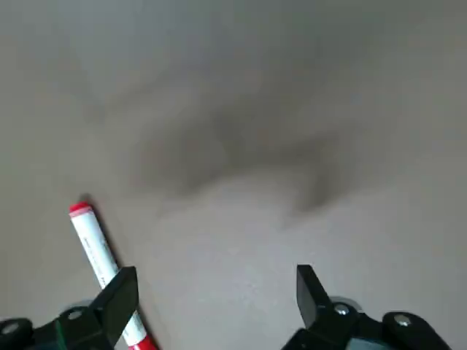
- Would the jaws have to travel up or down in the wrist-cam image to be aimed directly at the marker at (x=83, y=218)?
- Up
- left or right of the gripper, the marker at (x=83, y=218)?
- Left
- how far is the marker at (x=83, y=218) in front of gripper along the direction its pointing
Give it in cm.
- 5.1 centimetres
